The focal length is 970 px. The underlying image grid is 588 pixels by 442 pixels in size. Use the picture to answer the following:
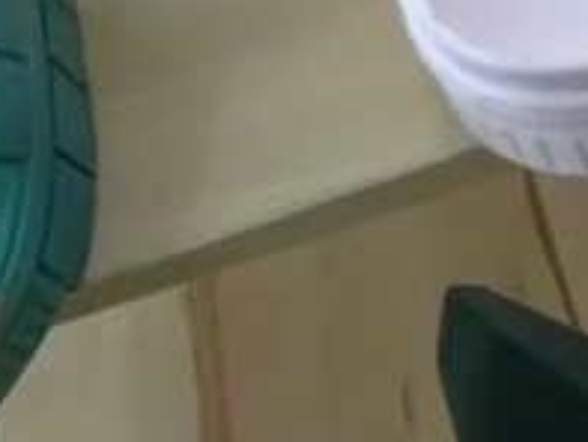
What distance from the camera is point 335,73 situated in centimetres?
20.0

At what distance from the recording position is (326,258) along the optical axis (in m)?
0.357

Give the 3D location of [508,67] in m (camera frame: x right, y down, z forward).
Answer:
(0.030, -0.023, 0.146)

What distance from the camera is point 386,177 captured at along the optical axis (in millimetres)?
184

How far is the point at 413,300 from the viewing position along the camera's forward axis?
336 millimetres

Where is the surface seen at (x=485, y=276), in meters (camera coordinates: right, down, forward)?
(0.060, 0.017, 0.329)

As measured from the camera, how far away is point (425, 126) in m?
0.185

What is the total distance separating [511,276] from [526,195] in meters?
0.028

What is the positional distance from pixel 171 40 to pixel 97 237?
0.169ft

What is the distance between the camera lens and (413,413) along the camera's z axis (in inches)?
12.62

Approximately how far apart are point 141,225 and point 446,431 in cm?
14.8

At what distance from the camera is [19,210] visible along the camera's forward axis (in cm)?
18.5

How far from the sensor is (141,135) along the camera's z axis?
0.217 meters

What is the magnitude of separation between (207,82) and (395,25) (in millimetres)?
43

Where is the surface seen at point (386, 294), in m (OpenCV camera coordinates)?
(0.030, 0.024, 0.341)

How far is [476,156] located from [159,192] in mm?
67

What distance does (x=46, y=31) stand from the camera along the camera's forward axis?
0.209 metres
